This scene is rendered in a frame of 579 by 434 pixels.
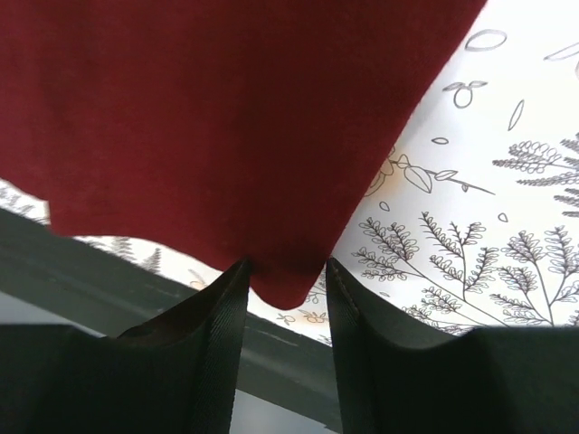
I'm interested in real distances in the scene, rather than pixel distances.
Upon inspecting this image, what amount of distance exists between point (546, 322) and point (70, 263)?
24.6 centimetres

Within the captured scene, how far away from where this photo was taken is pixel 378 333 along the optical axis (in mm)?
73

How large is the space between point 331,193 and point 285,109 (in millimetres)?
32

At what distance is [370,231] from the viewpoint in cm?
13.2

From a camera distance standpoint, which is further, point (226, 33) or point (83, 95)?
point (83, 95)

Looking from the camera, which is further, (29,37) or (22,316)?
(22,316)

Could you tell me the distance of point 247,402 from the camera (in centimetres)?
30.6

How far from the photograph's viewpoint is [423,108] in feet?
0.32

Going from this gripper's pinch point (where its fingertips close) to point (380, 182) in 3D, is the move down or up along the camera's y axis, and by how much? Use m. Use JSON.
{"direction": "up", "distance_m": 0.032}

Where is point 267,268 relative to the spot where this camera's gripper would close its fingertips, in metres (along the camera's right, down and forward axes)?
(-0.008, 0.001, 0.004)

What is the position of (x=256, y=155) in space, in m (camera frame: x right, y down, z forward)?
(-0.011, -0.021, 0.117)

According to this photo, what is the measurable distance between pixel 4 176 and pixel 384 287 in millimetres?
174

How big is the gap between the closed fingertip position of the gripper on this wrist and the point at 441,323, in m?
0.08

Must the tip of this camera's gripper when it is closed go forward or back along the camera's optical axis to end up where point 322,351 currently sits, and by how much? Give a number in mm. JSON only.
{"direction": "forward", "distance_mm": 58}

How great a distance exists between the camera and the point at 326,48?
0.296ft

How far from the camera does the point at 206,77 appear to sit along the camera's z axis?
0.338ft

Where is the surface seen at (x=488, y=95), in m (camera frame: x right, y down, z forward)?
(0.051, -0.032, 0.090)

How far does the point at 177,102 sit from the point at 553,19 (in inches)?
3.89

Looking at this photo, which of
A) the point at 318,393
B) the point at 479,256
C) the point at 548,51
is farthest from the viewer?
the point at 318,393

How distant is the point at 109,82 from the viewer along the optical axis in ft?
0.37

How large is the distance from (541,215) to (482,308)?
0.174ft

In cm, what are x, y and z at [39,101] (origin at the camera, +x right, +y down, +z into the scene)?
(-8.8, -4.2, 12.3)

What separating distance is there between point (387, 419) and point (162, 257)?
14.4cm

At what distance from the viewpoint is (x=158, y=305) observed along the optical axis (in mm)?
218

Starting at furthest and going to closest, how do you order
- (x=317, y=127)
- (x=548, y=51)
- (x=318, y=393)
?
(x=318, y=393)
(x=317, y=127)
(x=548, y=51)

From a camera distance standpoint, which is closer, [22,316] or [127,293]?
[127,293]

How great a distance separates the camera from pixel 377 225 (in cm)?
13.0
